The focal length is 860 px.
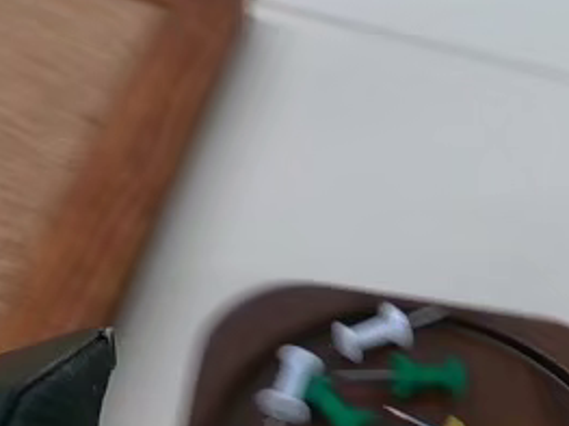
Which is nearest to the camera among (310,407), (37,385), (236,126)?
(37,385)

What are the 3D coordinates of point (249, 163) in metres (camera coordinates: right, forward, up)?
(-0.008, 0.210, 0.012)

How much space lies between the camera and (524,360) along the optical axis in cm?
17.5

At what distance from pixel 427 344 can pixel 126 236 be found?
0.214 ft

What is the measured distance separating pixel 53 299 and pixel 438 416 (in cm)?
7.7

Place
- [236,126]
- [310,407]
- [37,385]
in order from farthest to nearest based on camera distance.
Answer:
1. [236,126]
2. [310,407]
3. [37,385]

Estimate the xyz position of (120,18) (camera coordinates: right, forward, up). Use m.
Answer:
(-0.040, 0.213, 0.048)

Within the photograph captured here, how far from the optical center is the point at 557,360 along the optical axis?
0.576 feet

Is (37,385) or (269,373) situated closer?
(37,385)

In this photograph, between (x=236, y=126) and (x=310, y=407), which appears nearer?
(x=310, y=407)

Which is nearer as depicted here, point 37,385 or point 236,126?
point 37,385

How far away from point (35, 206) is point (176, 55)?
0.184ft

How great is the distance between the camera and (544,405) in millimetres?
169

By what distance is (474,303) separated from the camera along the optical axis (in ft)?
0.64

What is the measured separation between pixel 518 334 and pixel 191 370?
6.9 cm

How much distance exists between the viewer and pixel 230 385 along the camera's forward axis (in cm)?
15.8

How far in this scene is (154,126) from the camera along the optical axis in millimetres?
190

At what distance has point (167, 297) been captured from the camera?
18.1cm

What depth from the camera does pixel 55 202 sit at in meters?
0.17

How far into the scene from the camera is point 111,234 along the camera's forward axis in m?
0.17

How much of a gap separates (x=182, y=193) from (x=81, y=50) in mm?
42

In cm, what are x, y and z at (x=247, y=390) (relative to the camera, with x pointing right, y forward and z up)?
(-0.7, 15.8, -3.4)
